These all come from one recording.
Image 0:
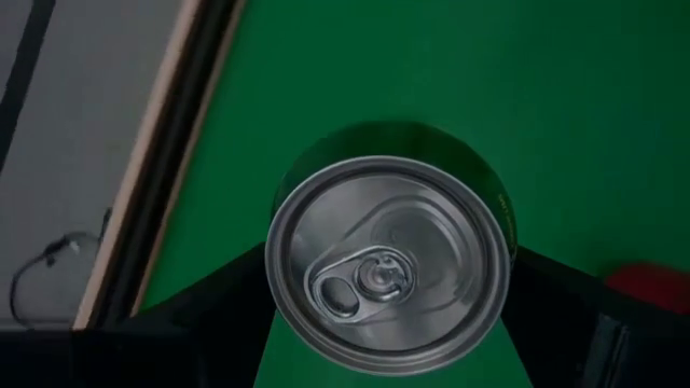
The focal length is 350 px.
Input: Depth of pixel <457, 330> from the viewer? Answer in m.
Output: ~0.084 metres
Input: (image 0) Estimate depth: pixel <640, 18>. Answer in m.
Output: ~0.255 metres
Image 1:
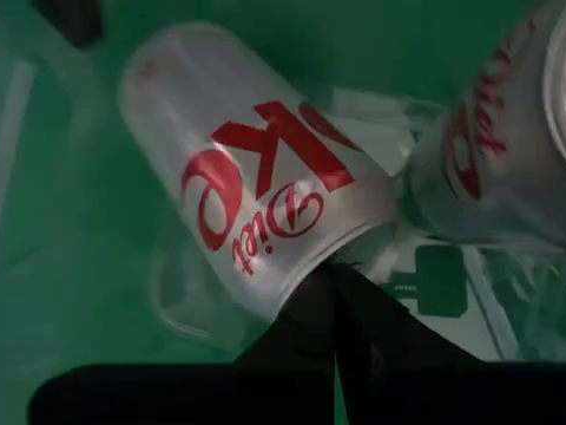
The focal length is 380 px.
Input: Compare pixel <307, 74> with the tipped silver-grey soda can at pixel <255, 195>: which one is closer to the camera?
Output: The tipped silver-grey soda can at pixel <255, 195>
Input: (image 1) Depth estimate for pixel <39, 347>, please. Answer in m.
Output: ~0.227 metres
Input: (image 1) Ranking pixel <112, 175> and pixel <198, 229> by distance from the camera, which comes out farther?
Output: Pixel <112, 175>
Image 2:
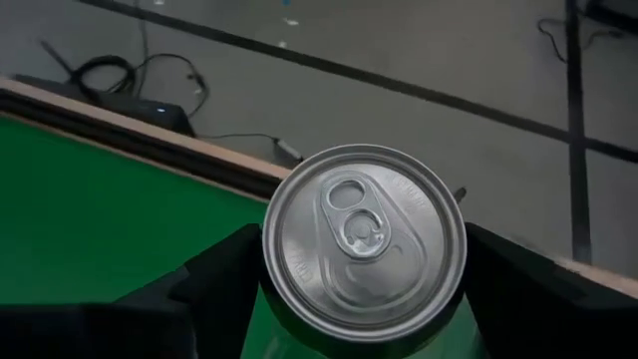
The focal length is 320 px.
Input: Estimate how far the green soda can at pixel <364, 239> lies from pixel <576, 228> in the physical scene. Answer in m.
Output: ~1.578 metres
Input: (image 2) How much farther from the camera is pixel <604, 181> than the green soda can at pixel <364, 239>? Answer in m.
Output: ~1.311 metres
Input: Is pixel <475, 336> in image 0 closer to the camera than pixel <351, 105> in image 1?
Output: Yes
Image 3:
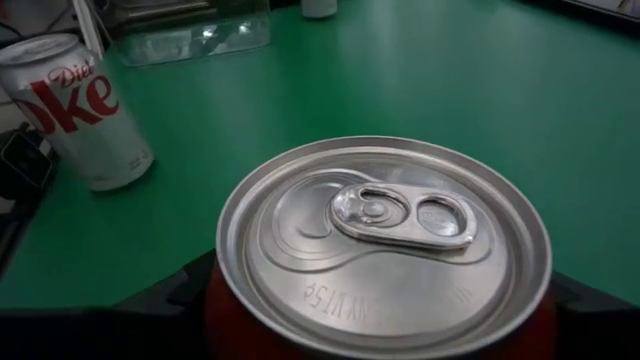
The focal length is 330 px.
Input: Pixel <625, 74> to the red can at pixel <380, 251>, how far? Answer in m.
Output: ~0.391 metres
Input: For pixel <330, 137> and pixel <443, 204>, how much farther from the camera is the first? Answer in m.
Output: ~0.235 metres
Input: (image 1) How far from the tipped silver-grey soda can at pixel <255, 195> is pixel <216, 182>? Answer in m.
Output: ~0.013 metres
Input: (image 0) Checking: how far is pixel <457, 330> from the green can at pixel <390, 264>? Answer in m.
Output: ~0.023 metres
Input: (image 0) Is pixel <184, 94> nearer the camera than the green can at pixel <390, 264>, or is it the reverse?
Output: The green can at pixel <390, 264>
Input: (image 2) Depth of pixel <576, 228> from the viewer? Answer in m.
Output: ~1.286 metres
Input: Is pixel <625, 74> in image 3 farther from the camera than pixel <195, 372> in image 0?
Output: Yes
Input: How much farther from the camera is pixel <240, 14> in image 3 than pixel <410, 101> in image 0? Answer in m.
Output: 0.296 metres
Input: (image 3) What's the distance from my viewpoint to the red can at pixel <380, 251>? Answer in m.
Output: ~0.063 metres
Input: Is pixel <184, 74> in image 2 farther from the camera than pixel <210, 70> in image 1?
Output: Yes
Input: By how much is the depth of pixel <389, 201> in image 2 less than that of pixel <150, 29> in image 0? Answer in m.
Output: 1.062 metres
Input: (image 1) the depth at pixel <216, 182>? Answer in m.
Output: ~0.110 metres
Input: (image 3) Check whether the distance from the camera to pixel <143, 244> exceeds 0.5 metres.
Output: No
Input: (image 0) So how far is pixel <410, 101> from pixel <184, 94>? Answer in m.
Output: ~0.170 metres
